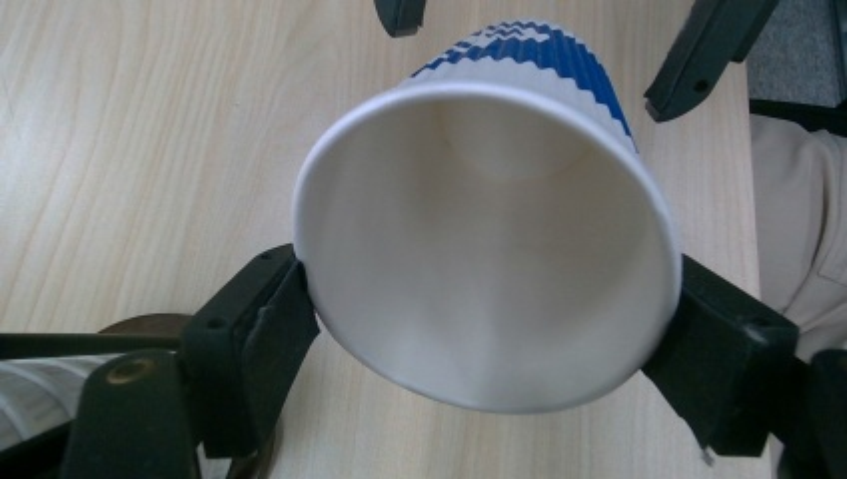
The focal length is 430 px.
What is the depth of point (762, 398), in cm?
6.2
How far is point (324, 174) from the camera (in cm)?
7.8
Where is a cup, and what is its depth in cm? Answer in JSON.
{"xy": [486, 248], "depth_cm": 12.3}
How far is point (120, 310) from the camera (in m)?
0.21
